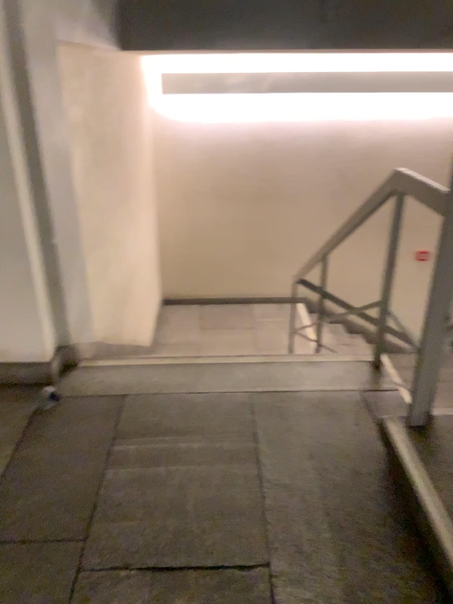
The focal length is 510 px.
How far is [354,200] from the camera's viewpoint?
2768mm

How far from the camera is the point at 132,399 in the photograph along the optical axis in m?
2.24

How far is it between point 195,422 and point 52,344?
823 millimetres

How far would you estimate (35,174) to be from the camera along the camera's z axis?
210 centimetres

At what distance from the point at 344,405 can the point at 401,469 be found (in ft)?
1.52

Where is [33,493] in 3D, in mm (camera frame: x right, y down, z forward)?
(-659, 676, 1729)

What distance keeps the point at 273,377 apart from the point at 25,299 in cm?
119

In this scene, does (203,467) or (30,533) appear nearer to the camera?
(30,533)

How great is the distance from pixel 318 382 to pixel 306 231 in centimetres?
141

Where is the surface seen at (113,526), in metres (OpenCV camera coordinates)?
(-0.35, 0.73, 1.60)

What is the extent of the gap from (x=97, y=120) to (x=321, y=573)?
2.24 m

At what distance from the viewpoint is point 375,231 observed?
2850mm

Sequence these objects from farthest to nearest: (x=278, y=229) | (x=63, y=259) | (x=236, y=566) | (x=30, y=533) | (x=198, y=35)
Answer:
(x=198, y=35) → (x=278, y=229) → (x=63, y=259) → (x=30, y=533) → (x=236, y=566)

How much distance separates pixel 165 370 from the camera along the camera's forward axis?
2.43m

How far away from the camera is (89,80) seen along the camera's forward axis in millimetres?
2430

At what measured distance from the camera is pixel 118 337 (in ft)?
11.2

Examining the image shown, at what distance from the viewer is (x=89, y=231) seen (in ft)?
8.05

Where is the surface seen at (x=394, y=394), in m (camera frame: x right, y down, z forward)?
(0.75, 0.44, 2.26)

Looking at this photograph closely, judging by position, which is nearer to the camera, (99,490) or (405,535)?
(405,535)

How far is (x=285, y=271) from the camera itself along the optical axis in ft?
11.8

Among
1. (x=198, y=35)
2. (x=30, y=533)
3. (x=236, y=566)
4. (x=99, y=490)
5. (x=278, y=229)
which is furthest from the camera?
(x=198, y=35)

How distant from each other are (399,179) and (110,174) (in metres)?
1.73
